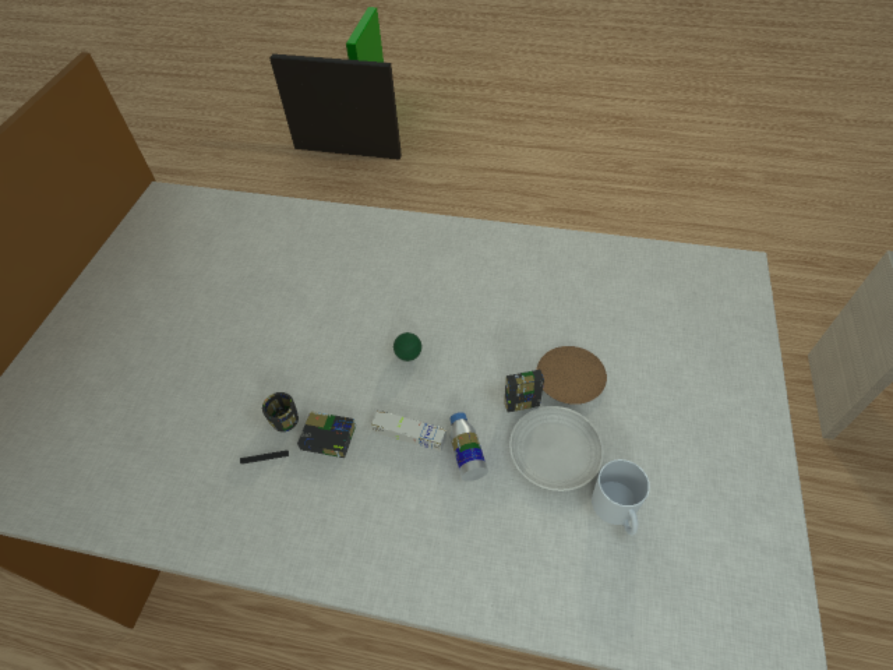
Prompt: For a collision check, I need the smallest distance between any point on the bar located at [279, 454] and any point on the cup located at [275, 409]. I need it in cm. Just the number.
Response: 4.1

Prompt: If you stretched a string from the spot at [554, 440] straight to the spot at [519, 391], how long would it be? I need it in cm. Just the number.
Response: 11.0

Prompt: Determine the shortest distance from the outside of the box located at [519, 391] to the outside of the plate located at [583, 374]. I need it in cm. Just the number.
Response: 1.4

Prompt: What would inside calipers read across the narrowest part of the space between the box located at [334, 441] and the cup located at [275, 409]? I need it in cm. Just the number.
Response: 2.3

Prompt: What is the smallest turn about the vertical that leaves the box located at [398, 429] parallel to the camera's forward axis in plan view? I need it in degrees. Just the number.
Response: 69

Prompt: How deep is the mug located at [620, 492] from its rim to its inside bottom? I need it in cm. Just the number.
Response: 7.7

